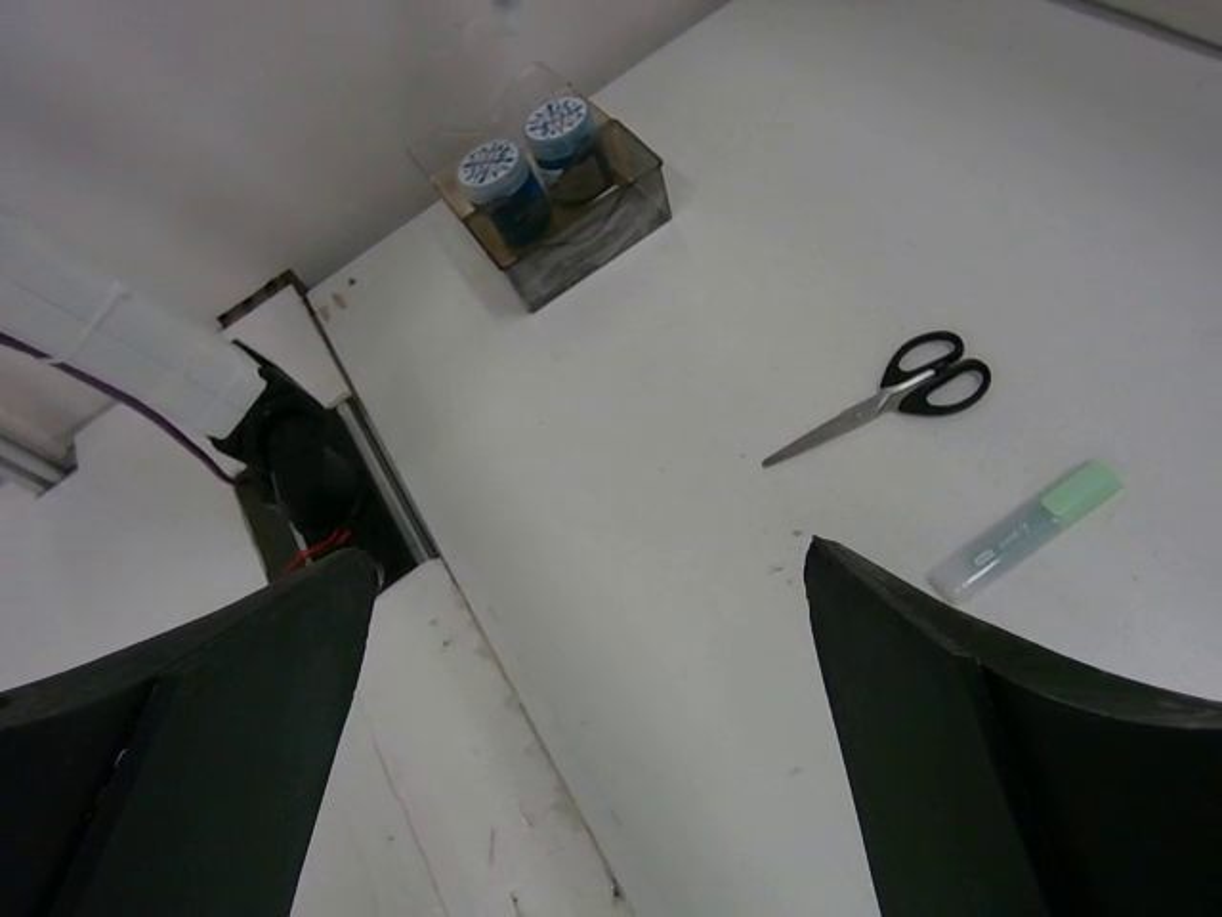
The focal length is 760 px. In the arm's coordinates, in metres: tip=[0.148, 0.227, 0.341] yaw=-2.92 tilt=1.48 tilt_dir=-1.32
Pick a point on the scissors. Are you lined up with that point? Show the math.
Scissors: at (905, 390)
Spot straight below the gripper: (780, 821)
Error right in the image: about 0.119 m
Error up in the image: about 0.254 m
Image right, in the arm's axes = (cos(yaw), sin(yaw)) = (cos(-2.92), sin(-2.92)) = (-0.976, -0.220)
Image up, in the arm's axes = (-sin(yaw), cos(yaw)) = (0.220, -0.976)
Move = error right * image right + error up * image up = 0.119 * (-0.976, -0.220) + 0.254 * (0.220, -0.976) = (-0.060, -0.274) m
New position = tip + move = (0.148, 0.227) + (-0.060, -0.274) = (0.088, -0.047) m
Length of the move = sqrt((-0.060)^2 + (-0.274)^2) = 0.280 m
Lined up (within 0.02 m)? 0.280 >= 0.02, so no
